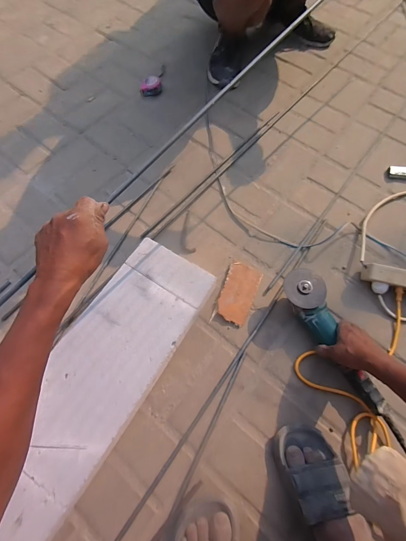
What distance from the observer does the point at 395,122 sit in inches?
34.60

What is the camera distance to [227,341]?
2.099 ft

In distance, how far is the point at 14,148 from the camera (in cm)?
83.5

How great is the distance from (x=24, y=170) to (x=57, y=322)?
2.288ft

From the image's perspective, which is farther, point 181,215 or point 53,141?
point 53,141

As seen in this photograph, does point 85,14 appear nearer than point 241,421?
No

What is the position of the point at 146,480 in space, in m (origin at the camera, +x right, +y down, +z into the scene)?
(-0.108, 0.402, 0.535)

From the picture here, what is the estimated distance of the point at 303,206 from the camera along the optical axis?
0.77 metres

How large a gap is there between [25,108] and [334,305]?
1.11m

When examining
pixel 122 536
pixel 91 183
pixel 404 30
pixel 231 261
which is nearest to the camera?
pixel 122 536

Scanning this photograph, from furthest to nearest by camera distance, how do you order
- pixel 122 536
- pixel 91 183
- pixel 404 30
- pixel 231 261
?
1. pixel 404 30
2. pixel 91 183
3. pixel 231 261
4. pixel 122 536

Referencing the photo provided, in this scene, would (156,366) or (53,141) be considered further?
(53,141)

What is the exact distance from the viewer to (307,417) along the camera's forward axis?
1.891ft

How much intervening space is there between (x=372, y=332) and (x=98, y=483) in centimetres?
65.7

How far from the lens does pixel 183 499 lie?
1.693 ft

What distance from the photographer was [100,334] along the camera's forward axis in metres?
0.56

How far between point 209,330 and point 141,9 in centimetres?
128.4

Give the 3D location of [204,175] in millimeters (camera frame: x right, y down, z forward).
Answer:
(5, -283, 798)

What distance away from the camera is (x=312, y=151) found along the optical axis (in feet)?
2.73

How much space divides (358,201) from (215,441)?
0.72 metres

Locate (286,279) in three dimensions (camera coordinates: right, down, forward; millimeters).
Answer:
(189, 20, 613)

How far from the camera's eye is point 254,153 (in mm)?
829

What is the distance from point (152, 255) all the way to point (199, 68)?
73.6cm
